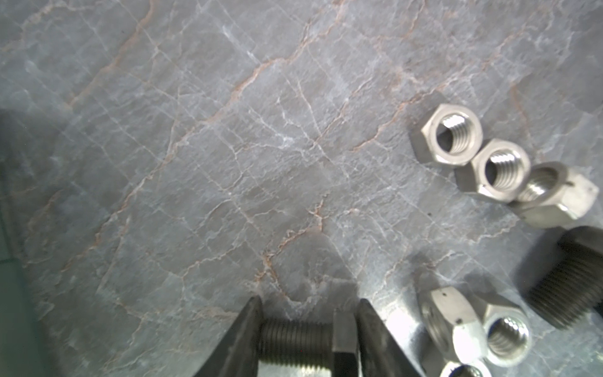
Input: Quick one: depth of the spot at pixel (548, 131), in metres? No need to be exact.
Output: 0.09 m
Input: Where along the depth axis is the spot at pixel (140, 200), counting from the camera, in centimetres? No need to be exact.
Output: 10 cm
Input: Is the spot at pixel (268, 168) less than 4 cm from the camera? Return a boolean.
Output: false
